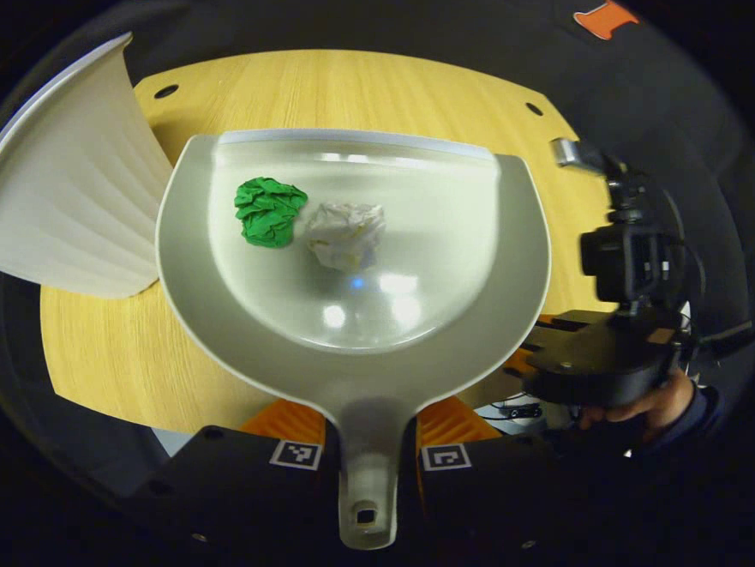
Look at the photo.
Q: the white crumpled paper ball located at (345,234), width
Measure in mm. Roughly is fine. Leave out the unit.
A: 41
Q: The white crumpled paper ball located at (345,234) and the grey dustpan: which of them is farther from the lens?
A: white crumpled paper ball
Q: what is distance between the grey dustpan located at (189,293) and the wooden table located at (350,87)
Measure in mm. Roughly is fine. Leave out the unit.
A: 442
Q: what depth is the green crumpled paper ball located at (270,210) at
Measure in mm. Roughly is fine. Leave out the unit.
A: 139
